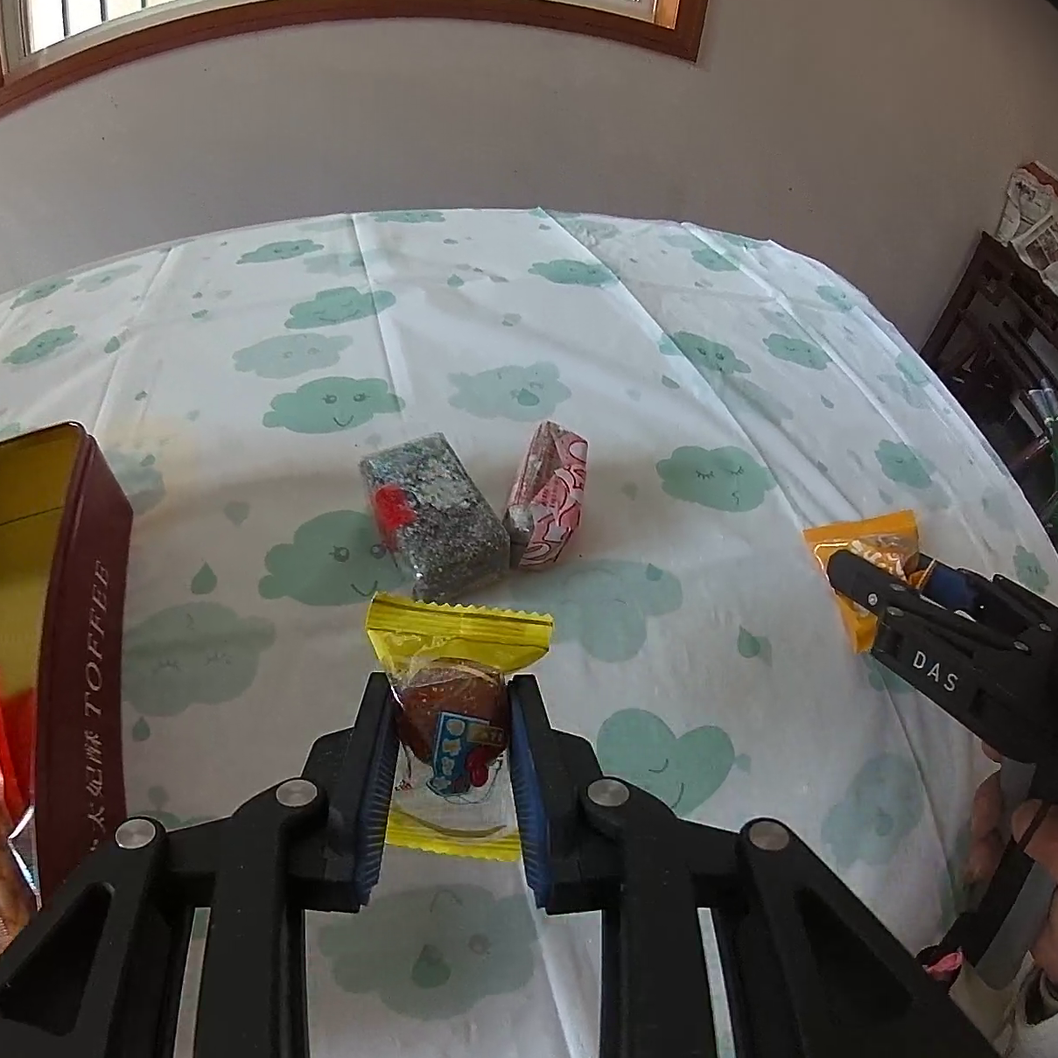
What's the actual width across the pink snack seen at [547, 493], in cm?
2.6 centimetres
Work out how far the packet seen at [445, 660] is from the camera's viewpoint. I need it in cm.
11.2 centimetres
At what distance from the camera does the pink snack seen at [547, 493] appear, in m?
0.188 metres
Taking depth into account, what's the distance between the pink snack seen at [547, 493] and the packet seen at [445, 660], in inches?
3.7 inches
